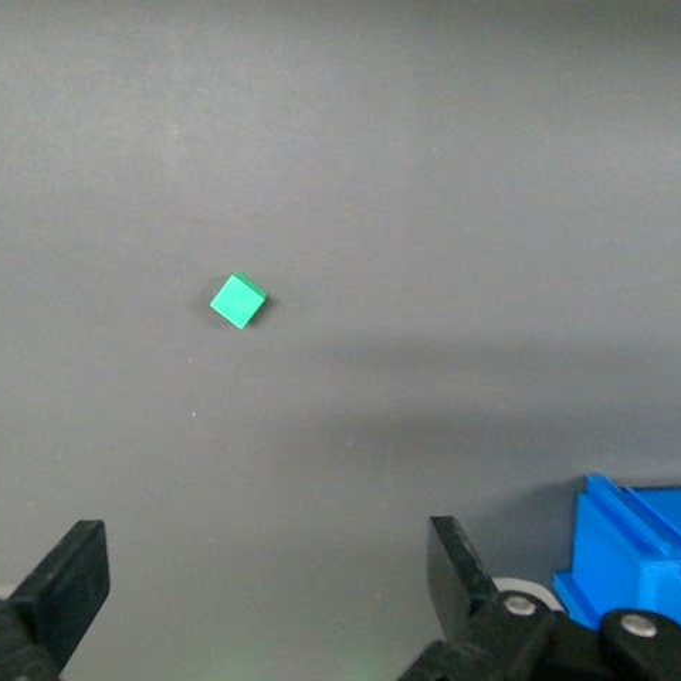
Question: fingertips to the green cube seen at <237, 301>, full move in tool frame pls
[centimeters]
Answer: 5.0 to the left, then 7.3 up, then 33.9 forward

